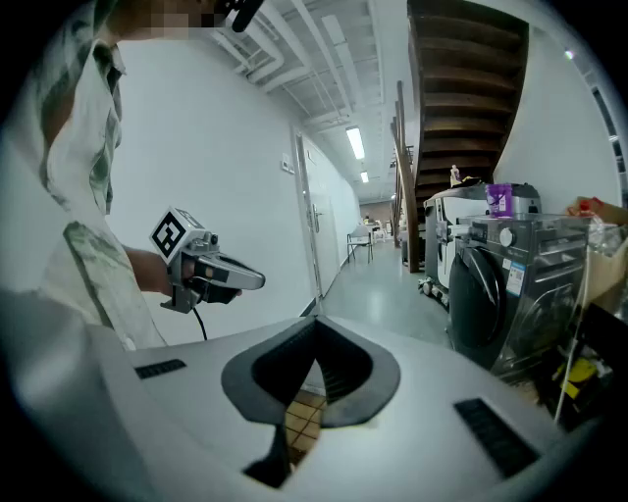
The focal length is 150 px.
1. How far does the camera sit from point column 324, row 241 in feet?
7 feet
2. How far into the scene is point column 344, row 214, counting from the camera in feet?
11 feet
3. If you measured straight from point column 262, row 319 to the white wall seen at column 225, row 186 with a ruler, what would you get in feet?
3 feet
4. From the camera, how far is point column 304, row 197 in feet?
5 feet
